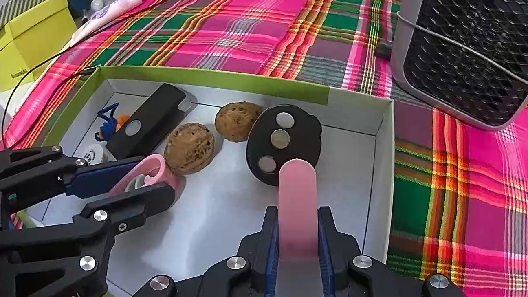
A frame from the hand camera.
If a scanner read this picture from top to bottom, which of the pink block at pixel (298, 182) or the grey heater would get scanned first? The grey heater
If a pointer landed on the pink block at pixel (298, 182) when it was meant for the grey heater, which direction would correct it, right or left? Right
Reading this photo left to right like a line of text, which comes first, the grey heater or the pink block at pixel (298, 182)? The pink block
